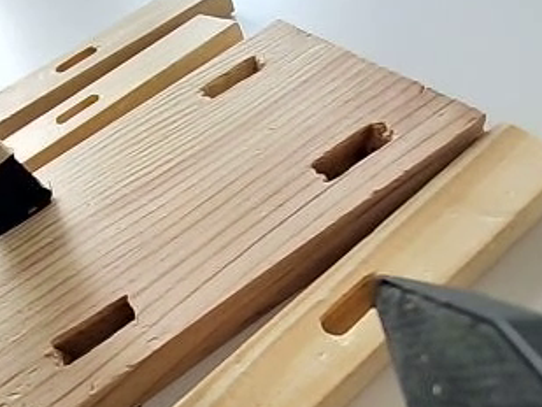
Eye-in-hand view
(1) How far are point column 134, row 278 and point column 439, row 320 from each other? Answer in cm. Reply in plain English.
Solution: roughly 15.2 cm
(2) Looking at this photo, what's the depth of point column 469, row 393? Answer in cm. Reply in plain English.
Solution: I'd estimate 7.4 cm.
(3) the depth at point column 327, row 235? Answer in cm. Reply in plain English.
Solution: It's roughly 22.0 cm from the lens.
(4) Where along the depth axis is point column 171, row 271, counting from the camera? Answer in cm. Reply in plain English.
Solution: It's about 21.2 cm away.
(5) What's the straight distance from point column 171, row 271 over to point column 327, row 235? Answer in cm. Reply in plain English.
Solution: The distance is about 6.4 cm.
(6) Point column 81, row 202: less than 10 cm from camera? (yes/no)
Solution: no
